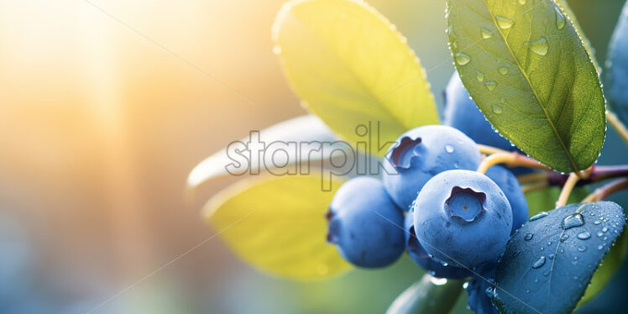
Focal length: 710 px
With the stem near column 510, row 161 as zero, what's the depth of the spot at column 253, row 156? The spot at column 253, row 156 is farther from the camera than the stem near column 510, row 161 by 35 millimeters.
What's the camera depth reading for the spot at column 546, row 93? Measured from the camera, the spot at column 546, row 93 is 97 millimeters away.
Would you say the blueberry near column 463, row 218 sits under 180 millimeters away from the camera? yes
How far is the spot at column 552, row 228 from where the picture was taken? The spot at column 552, row 228 has a depth from the camera of 93 millimeters.
